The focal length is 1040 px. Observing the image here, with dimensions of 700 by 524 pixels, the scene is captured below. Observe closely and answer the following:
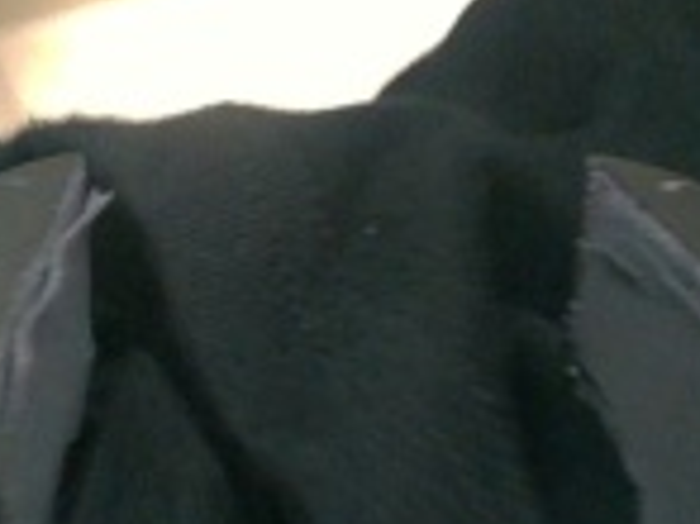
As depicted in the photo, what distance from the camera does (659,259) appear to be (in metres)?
0.089

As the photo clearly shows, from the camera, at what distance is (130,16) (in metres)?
0.268

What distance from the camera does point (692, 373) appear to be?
0.084m

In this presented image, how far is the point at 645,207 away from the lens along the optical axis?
9.2cm

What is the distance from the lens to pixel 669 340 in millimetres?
87

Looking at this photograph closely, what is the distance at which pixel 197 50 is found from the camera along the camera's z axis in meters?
0.265

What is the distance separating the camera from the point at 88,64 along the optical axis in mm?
258
